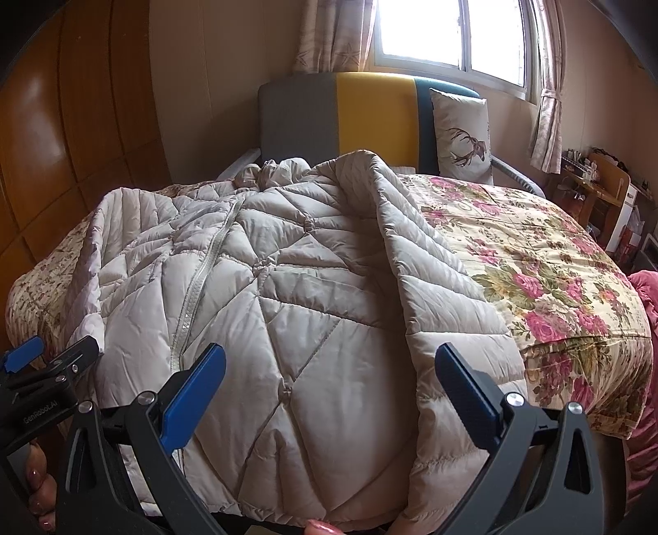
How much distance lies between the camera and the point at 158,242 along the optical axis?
26.6 cm

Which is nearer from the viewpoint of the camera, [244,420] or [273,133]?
[244,420]

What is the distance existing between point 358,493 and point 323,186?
0.35m

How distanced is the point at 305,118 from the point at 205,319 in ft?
3.69

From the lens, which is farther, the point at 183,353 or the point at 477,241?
the point at 477,241

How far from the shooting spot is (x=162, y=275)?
0.611 ft

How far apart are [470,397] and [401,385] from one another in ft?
0.27

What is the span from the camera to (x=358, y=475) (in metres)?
0.12

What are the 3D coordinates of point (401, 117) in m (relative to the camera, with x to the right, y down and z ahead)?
(0.341, -0.740, 0.978)

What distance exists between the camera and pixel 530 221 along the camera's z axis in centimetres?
41.4

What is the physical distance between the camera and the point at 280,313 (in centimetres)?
18.9

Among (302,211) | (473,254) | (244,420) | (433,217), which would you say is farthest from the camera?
(433,217)

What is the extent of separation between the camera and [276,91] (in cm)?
95.4

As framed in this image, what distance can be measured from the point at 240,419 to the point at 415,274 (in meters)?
0.17

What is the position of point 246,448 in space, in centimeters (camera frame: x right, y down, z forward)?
(-5.4, 11.4, 13.3)

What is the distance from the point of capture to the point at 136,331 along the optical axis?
0.15 metres

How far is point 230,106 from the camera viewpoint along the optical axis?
1152 millimetres

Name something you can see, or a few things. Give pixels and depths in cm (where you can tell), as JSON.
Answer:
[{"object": "deer-print pillow", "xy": [462, 136], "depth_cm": 89.5}, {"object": "floral quilt", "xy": [547, 263]}, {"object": "cluttered desk", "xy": [600, 181]}, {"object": "bright window", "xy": [448, 37]}, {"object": "coat", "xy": [263, 288], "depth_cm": 20.4}]
